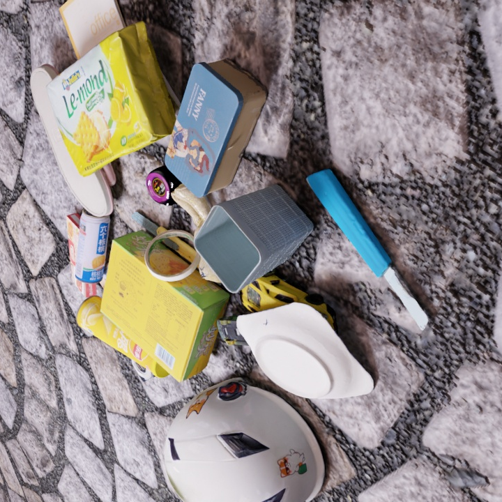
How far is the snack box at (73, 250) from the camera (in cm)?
124.5
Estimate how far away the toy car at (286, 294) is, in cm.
85.7
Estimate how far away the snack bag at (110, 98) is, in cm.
94.3
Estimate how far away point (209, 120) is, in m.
0.794
